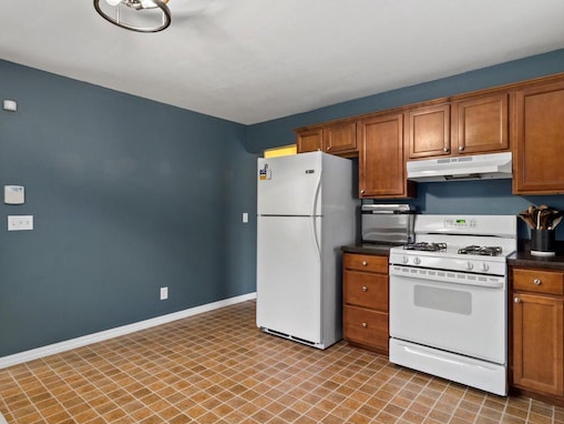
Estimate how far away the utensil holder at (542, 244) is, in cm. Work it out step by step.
Edge pixels: (543, 229), (543, 256)
Actual size ≈ 19.5 cm
Size in pixels = 256 − 229 = 27 px
Focal length ≈ 350 px
Depth = focal length × actual size / size in pixels = 350 × 19.5 / 27 = 252.8 cm
